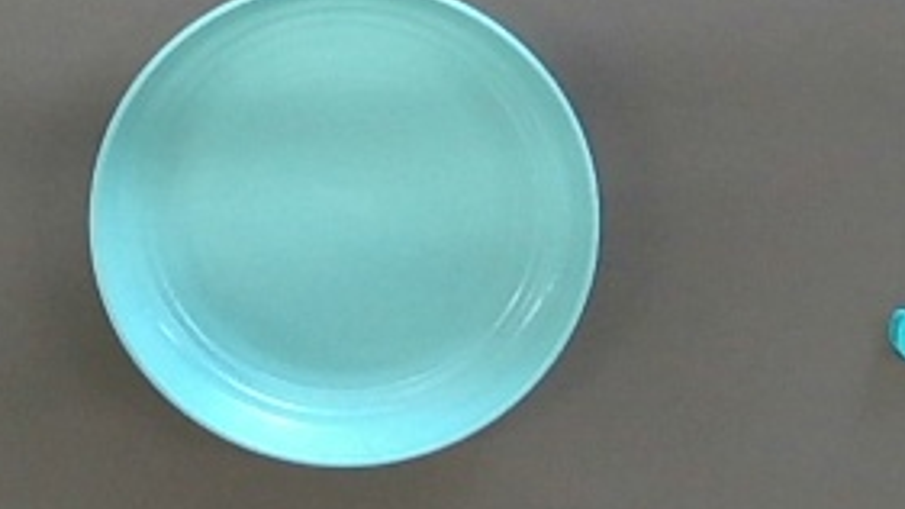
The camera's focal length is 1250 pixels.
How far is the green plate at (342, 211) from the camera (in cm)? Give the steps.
Actual size ≈ 19.7 cm
Opposite edges: (91, 220), (597, 220)
Apparent size = 597 − 91 = 506 px
Distance = focal length × actual size ÷ apparent size = 1250 × 19.7 ÷ 506 = 48.7 cm
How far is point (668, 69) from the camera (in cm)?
50.3
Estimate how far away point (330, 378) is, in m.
0.519
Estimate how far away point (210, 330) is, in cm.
51.4
